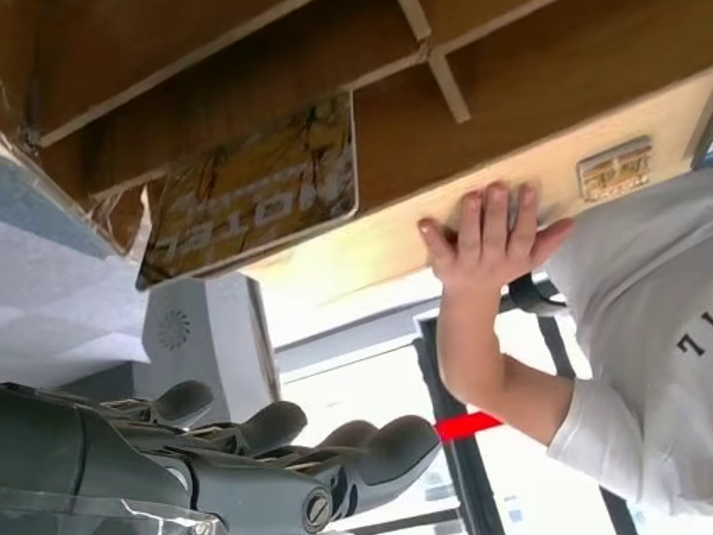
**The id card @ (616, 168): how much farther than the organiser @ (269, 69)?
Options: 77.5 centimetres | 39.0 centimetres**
39.0 centimetres

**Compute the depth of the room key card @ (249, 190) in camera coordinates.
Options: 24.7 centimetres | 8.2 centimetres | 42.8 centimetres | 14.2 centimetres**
14.2 centimetres

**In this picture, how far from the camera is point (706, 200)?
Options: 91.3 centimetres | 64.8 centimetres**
91.3 centimetres

